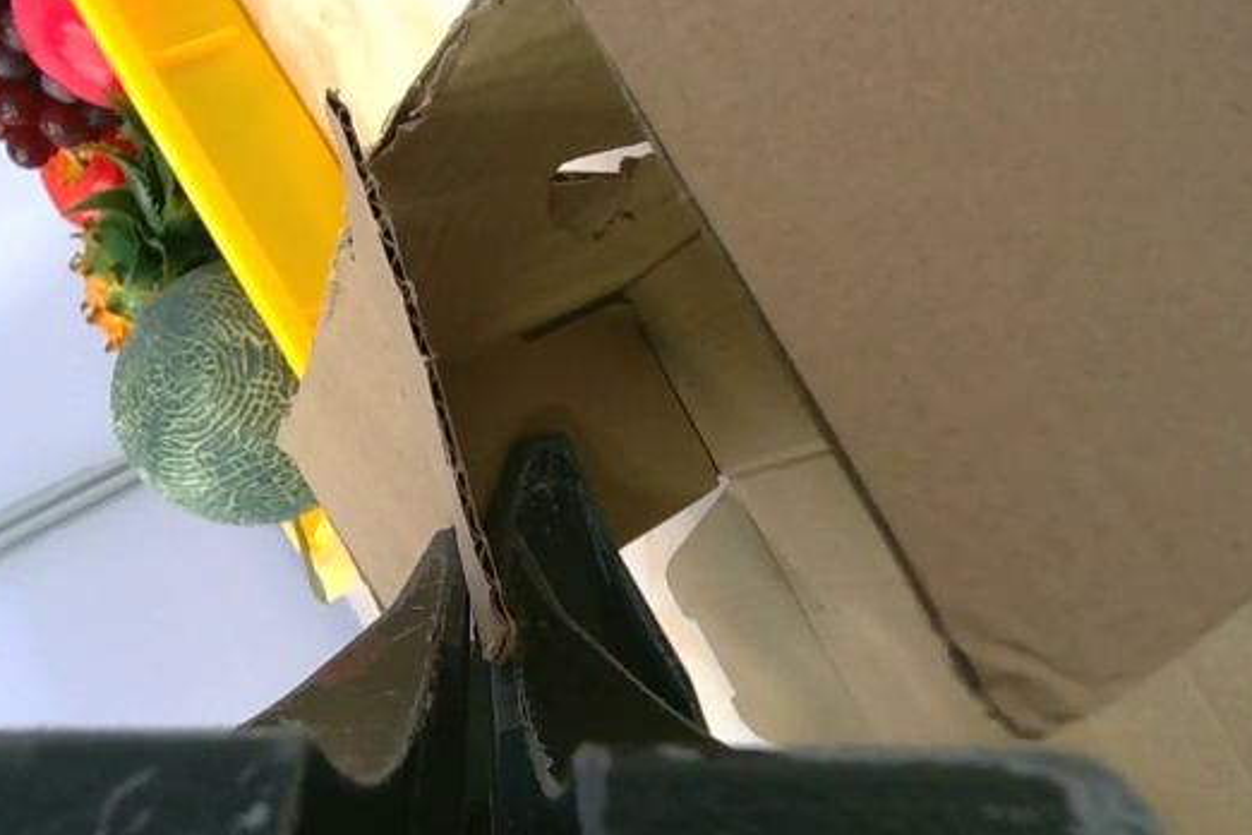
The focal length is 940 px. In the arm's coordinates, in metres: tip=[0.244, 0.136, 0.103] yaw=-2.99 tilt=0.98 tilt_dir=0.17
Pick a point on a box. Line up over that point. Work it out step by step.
Box: pixel (922, 279)
Going straight down, the gripper lands at: (885, 319)
Gap right in the picture ≈ 0.038 m
Gap up in the picture ≈ 0.079 m
Picture right, in the arm's axes = (cos(yaw), sin(yaw)) = (cos(-2.99), sin(-2.99)) = (-0.989, -0.151)
Picture up, in the arm's axes = (-sin(yaw), cos(yaw)) = (0.151, -0.989)
Move = gap right × picture right + gap up × picture up = 0.038 × (-0.989, -0.151) + 0.079 × (0.151, -0.989) = (-0.026, -0.084) m
Goal = tip + move = (0.244, 0.136) + (-0.026, -0.084) = (0.218, 0.052) m
Length of the move = √((-0.026)² + (-0.084)²) = 0.088 m
Lined up already (within 0.02 m)? 0.088 ≥ 0.02, so no
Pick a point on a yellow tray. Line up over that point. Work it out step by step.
Yellow tray: pixel (207, 87)
Going straight down, the gripper lands at: (885, 319)
Gap right in the picture ≈ -0.279 m
Gap up in the picture ≈ -0.078 m, after correcting for the viewing angle (in raw pixels, the point is above the landing spot)
Picture right, in the arm's axes = (cos(yaw), sin(yaw)) = (cos(-2.99), sin(-2.99)) = (-0.989, -0.151)
Picture up, in the arm's axes = (-sin(yaw), cos(yaw)) = (0.151, -0.989)
Move = gap right × picture right + gap up × picture up = -0.279 × (-0.989, -0.151) + (-0.078) × (0.151, -0.989) = (0.264, 0.119) m
Goal = tip + move = (0.244, 0.136) + (0.264, 0.119) = (0.508, 0.255) m
Length of the move = √(0.264² + 0.119²) = 0.290 m
Lined up already (within 0.02 m)? 0.290 ≥ 0.02, so no
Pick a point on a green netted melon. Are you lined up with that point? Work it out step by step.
Green netted melon: pixel (202, 394)
Going straight down, the gripper lands at: (885, 319)
Gap right in the picture ≈ -0.204 m
Gap up in the picture ≈ -0.158 m
Picture right, in the arm's axes = (cos(yaw), sin(yaw)) = (cos(-2.99), sin(-2.99)) = (-0.989, -0.151)
Picture up, in the arm's axes = (-sin(yaw), cos(yaw)) = (0.151, -0.989)
Move = gap right × picture right + gap up × picture up = -0.204 × (-0.989, -0.151) + (-0.158) × (0.151, -0.989) = (0.178, 0.187) m
Goal = tip + move = (0.244, 0.136) + (0.178, 0.187) = (0.422, 0.323) m
Length of the move = √(0.178² + 0.187²) = 0.258 m
Lined up (within 0.02 m)? 0.258 ≥ 0.02, so no
